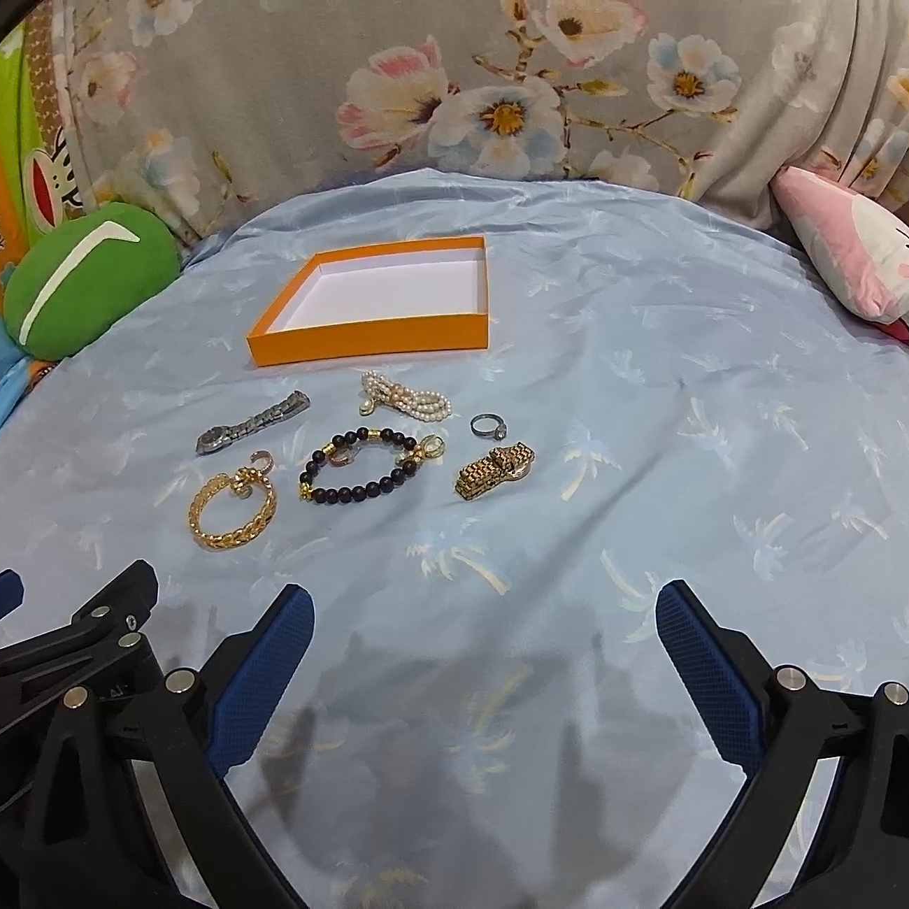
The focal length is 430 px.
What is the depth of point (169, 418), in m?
0.294
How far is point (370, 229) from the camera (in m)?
0.543
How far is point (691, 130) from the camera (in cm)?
49.0
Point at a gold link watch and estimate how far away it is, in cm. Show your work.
Position in the image: (496, 473)
Edges: (455, 486), (533, 451)
Apparent size = sqrt((533 - 455)^2 + (486 - 451)^2) = 85 px
True size ≈ 5.0 cm
Distance = focal length * true size / apparent size = 430 * 5.0 / 85 = 25.3 cm
